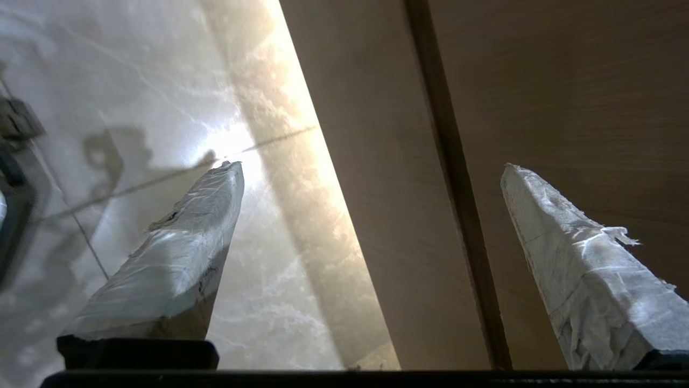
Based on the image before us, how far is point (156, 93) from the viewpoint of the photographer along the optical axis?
0.530 meters

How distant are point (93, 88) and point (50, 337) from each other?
37.8cm

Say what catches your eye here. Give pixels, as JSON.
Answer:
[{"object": "closed drawer", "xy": [565, 96]}]

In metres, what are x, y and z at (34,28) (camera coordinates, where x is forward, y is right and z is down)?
(0.478, -0.432, -0.230)

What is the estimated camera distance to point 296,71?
0.602 m

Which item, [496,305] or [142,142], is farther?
[142,142]

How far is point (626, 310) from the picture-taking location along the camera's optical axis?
6.7cm

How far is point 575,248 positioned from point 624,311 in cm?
1.8

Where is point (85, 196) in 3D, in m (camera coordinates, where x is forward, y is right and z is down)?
(0.511, -0.387, 0.004)

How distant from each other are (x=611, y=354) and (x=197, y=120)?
1.911 feet

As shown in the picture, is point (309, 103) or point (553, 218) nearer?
point (553, 218)

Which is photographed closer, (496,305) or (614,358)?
(614,358)

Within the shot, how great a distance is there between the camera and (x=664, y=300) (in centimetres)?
6.8

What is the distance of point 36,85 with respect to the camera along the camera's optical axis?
0.483 meters

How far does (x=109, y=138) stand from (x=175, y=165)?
98 mm

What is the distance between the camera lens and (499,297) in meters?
0.309

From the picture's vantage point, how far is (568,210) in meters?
0.094

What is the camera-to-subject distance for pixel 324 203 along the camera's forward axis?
2.081ft
